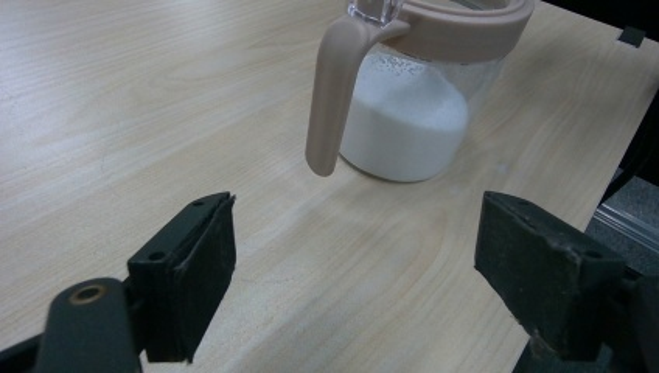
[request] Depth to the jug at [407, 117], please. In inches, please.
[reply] 6.4 in
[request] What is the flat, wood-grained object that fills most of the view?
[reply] A tabletop
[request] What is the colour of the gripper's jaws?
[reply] Black
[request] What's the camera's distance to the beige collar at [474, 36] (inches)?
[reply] 4.9 in
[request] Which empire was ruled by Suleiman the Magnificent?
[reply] The Ottoman Empire
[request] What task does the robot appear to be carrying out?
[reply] Reaching for a container
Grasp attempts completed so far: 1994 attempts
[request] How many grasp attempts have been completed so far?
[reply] 1994 attempts
